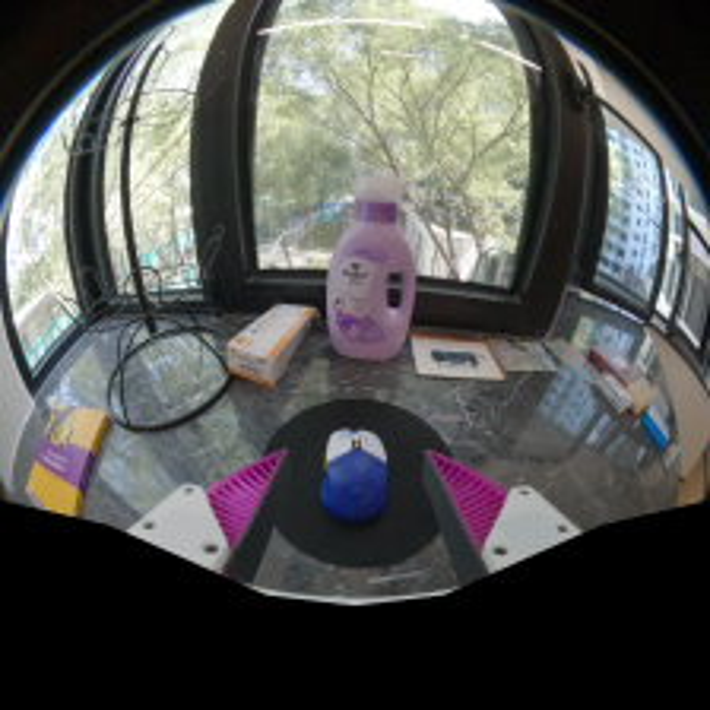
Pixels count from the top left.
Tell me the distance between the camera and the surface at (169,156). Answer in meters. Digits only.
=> 0.343
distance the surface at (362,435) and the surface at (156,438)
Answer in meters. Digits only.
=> 0.269
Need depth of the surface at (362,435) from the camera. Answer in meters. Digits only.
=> 0.299
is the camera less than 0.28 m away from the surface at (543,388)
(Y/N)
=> N
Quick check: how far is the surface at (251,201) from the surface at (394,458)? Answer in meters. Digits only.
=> 0.486
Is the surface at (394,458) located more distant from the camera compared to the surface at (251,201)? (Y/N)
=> N
